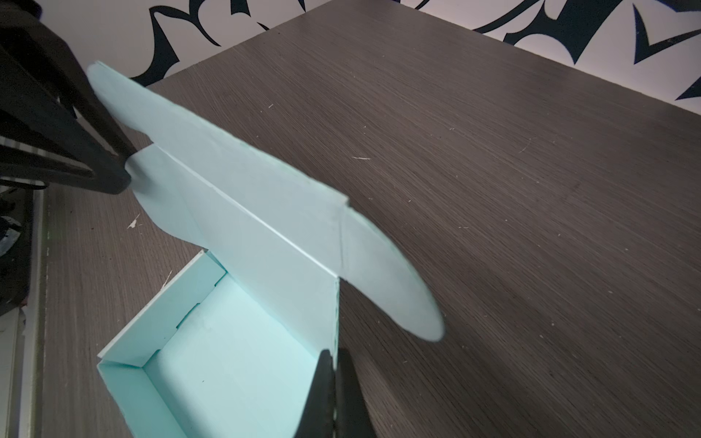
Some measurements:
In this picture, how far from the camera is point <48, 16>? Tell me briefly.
Relative to the camera, point <48, 16> sits at a depth of 41.1cm.

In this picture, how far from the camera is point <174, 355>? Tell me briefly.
Relative to the camera, point <174, 355> sits at a depth of 21.4cm.

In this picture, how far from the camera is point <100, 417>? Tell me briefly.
Relative to the camera, point <100, 417> sits at a depth of 20.0cm.

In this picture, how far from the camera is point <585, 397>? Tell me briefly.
Relative to the camera, point <585, 397> sits at a depth of 16.9cm.

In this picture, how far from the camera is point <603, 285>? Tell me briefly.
Relative to the camera, point <603, 285> sits at a depth of 20.3cm.

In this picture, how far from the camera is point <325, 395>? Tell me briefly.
Relative to the camera, point <325, 395> sits at a depth of 6.9cm.

